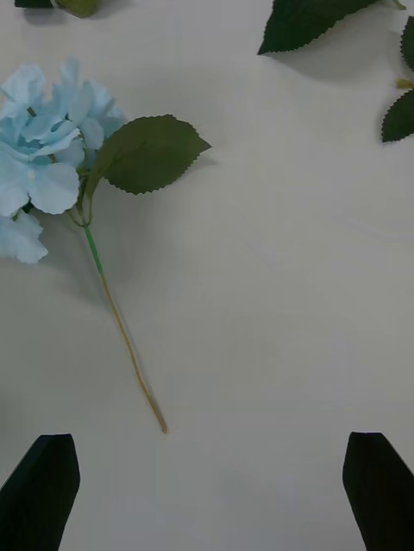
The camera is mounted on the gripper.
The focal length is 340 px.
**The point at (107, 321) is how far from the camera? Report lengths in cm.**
approximately 32 cm

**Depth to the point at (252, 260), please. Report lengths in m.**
approximately 0.29 m

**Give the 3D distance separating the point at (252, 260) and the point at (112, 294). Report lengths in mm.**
approximately 132 mm

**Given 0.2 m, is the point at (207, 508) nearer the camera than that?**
no

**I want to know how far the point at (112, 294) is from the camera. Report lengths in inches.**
approximately 12 in

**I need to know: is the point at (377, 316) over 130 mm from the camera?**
yes

